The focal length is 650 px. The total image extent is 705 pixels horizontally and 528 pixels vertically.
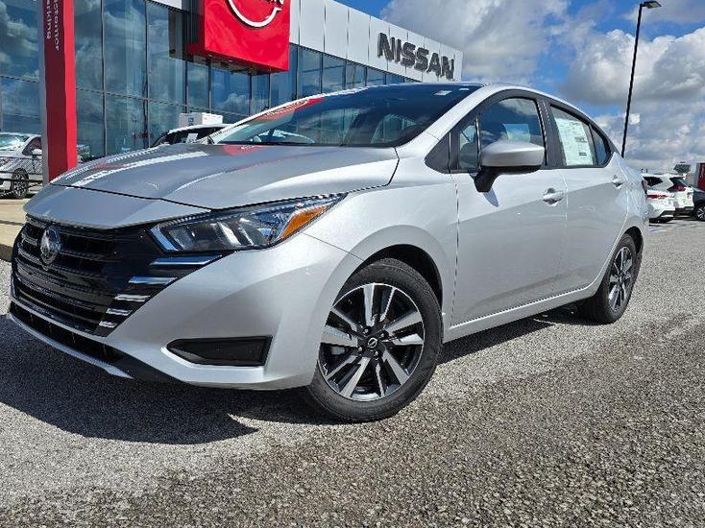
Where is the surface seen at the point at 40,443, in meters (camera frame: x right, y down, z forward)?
(-1.24, 0.71, 2.52)

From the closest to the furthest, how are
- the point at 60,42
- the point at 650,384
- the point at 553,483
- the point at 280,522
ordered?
the point at 280,522 → the point at 553,483 → the point at 650,384 → the point at 60,42

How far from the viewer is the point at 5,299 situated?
486cm

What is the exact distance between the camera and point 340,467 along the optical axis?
246cm

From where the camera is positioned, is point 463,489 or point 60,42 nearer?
point 463,489

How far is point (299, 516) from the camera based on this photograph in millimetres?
2099

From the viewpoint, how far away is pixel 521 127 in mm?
3910

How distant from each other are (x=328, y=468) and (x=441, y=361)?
160 cm

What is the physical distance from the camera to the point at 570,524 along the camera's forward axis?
84.1 inches

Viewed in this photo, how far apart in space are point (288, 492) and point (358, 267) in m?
0.94

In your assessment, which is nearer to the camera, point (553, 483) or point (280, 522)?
point (280, 522)

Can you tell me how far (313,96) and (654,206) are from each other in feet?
57.2

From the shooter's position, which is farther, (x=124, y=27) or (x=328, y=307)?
(x=124, y=27)

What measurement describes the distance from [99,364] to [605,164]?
3747 mm

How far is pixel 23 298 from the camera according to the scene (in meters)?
2.95

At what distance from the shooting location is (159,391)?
310 centimetres

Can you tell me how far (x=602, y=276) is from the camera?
476 cm

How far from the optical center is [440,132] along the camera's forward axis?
3.23 meters

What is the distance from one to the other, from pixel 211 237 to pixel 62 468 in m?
1.01

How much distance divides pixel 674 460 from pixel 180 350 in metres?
2.02

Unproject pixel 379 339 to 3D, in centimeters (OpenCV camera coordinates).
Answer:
(12, 33, 285)

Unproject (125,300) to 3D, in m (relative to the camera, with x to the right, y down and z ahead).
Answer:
(-0.85, 0.13, 2.41)

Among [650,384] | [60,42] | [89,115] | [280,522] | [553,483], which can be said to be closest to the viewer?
[280,522]
